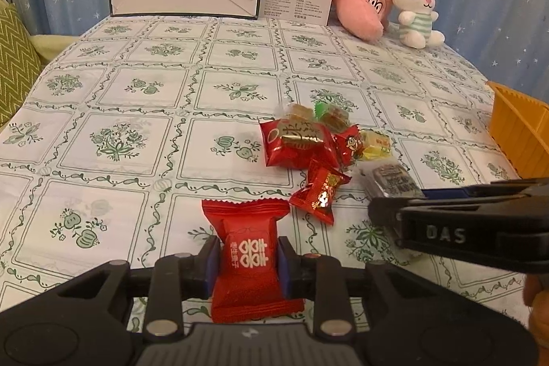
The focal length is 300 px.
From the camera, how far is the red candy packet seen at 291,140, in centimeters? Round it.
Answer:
21 centimeters
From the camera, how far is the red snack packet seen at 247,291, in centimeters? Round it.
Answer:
13 centimeters
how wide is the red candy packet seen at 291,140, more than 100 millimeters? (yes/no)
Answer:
No
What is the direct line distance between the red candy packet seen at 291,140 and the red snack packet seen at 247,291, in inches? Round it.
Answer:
5 inches
